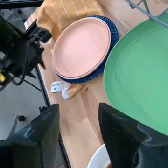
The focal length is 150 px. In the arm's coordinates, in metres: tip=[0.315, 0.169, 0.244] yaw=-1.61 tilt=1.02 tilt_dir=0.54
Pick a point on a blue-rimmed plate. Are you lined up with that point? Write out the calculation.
Blue-rimmed plate: at (112, 41)
Going straight down, the gripper lands at: (160, 136)
Offset right in the image ≈ -0.051 m
Offset up in the image ≈ 0.229 m
Image right, in the arm's axes = (cos(yaw), sin(yaw)) = (cos(-1.61), sin(-1.61)) = (-0.039, -0.999)
Image up, in the arm's axes = (-sin(yaw), cos(yaw)) = (0.999, -0.039)
Move = offset right × image right + offset up × image up = -0.051 × (-0.039, -0.999) + 0.229 × (0.999, -0.039) = (0.231, 0.042) m
New position = tip + move = (0.315, 0.169) + (0.231, 0.042) = (0.546, 0.211) m
Length of the move = √(0.231² + 0.042²) = 0.235 m
Lined up (within 0.02 m)? 0.235 ≥ 0.02, so no
